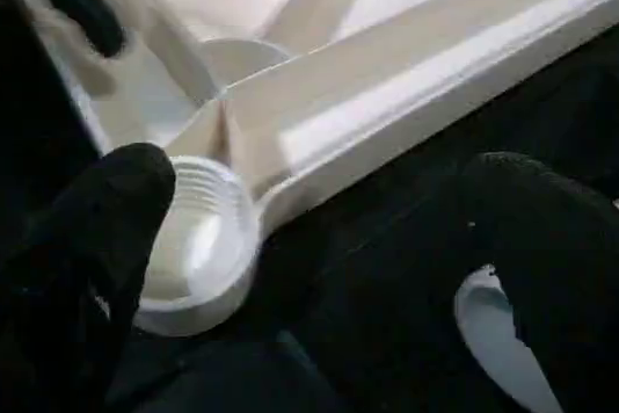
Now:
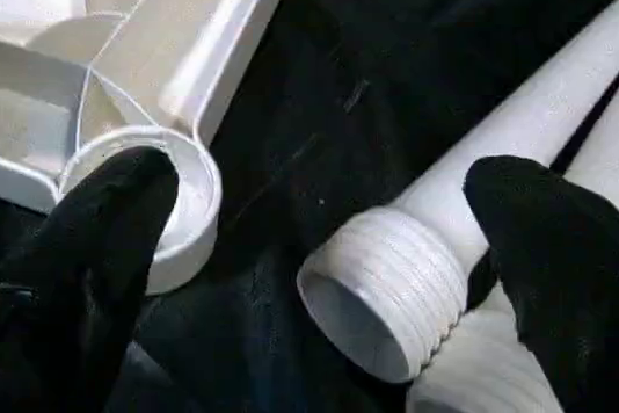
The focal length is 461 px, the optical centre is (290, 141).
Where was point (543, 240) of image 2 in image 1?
on the gripper
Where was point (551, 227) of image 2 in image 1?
on the gripper
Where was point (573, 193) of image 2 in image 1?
on the gripper
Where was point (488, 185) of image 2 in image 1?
on the gripper
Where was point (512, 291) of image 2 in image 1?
on the gripper
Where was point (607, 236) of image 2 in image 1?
on the gripper
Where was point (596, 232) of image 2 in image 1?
on the gripper
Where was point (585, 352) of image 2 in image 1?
on the gripper
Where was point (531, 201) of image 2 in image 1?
on the gripper
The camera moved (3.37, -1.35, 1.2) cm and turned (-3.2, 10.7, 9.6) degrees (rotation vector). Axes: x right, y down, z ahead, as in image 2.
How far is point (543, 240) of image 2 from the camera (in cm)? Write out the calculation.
Match in image 1: it moves with the camera, so can't triangulate
Estimated depth ≈ 7.6 cm
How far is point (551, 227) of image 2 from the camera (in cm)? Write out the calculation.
Match in image 1: it moves with the camera, so can't triangulate
Estimated depth ≈ 7.5 cm
